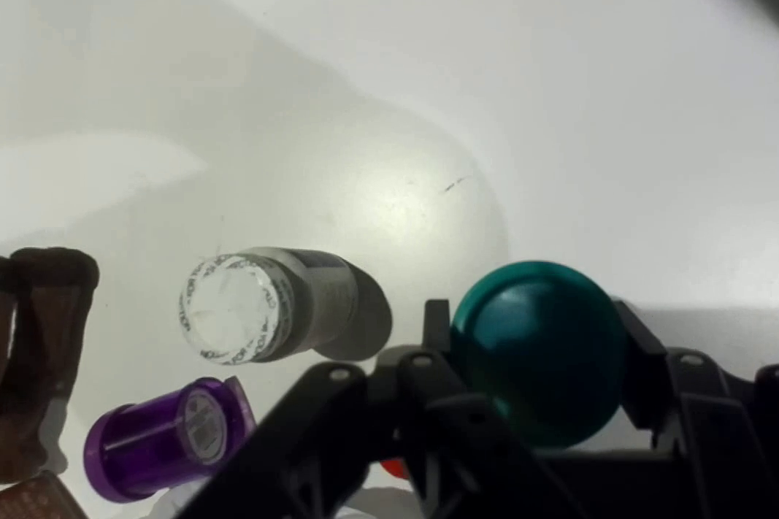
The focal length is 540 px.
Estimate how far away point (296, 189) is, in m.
0.279
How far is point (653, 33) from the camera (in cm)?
25.0
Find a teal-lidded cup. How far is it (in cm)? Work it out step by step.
Pixel: (538, 330)
Opposite edges: (477, 282), (613, 413)
Size in the image = √((613 - 477)² + (413 - 282)²) = 189 px
True size ≈ 5.2 cm
Distance = focal length · true size / size in the image = 540 · 5.2 / 189 = 14.9 cm
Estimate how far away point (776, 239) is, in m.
0.236
